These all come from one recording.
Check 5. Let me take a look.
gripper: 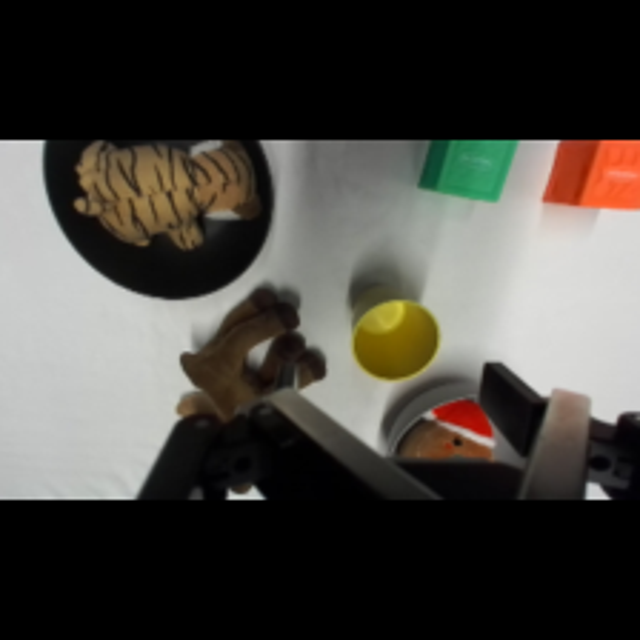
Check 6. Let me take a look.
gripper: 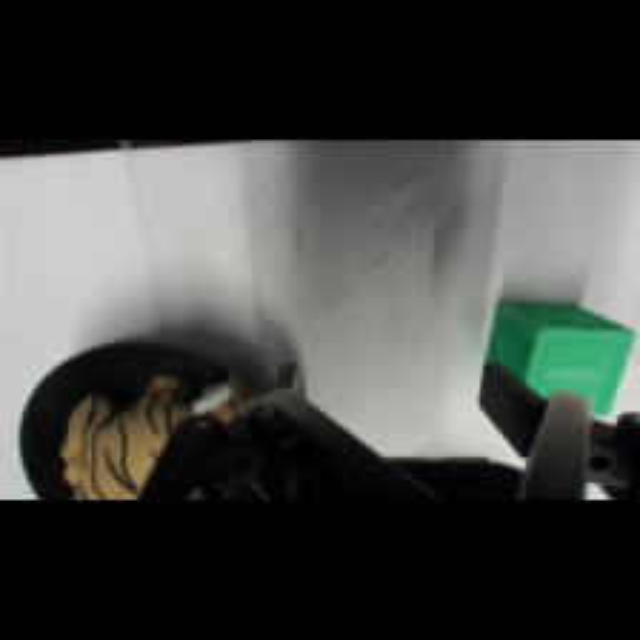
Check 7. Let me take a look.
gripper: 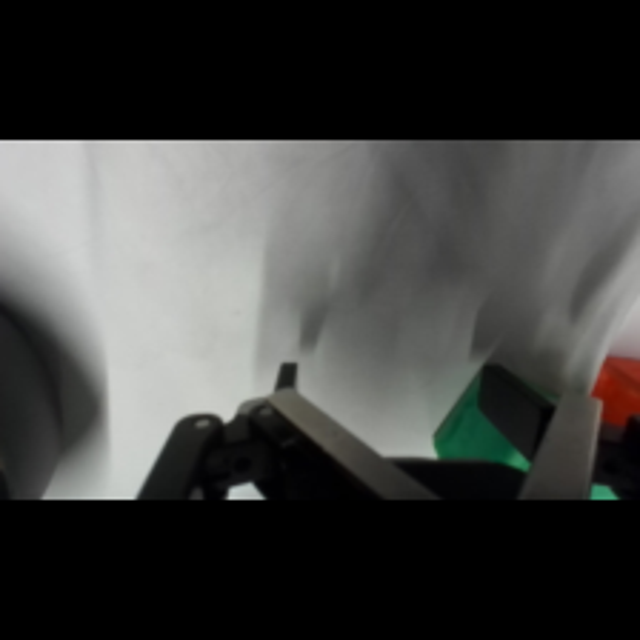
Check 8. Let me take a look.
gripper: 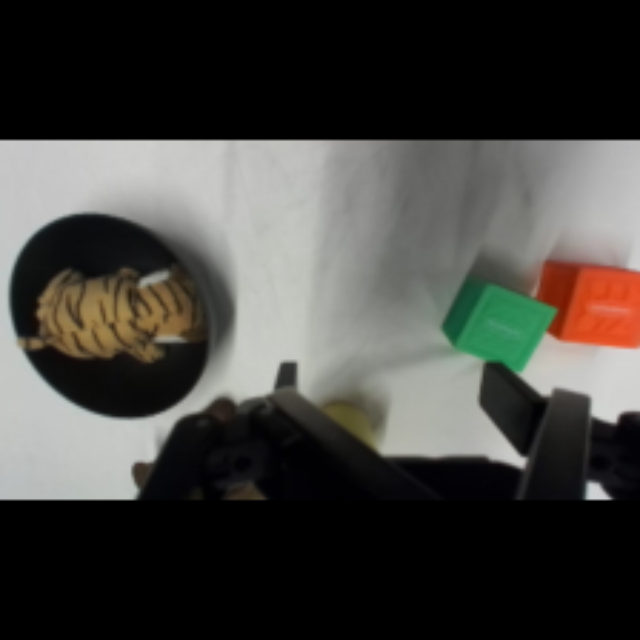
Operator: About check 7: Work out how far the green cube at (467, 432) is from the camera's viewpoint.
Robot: That's 18.0 cm.
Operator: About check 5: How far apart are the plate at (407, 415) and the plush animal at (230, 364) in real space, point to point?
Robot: The distance is about 21.3 cm.
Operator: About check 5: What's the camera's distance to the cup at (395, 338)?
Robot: It's roughly 37.2 cm from the lens.
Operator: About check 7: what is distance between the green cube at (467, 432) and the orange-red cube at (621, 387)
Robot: About 7.5 cm.
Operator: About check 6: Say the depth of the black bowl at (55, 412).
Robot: 22.3 cm from the camera.
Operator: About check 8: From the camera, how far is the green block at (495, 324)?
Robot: I'd say 26.4 cm.
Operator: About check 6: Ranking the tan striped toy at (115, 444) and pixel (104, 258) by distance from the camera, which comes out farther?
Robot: The farther one is pixel (104, 258).
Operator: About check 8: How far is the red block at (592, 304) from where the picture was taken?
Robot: The camera is 25.6 cm from the red block at (592, 304).
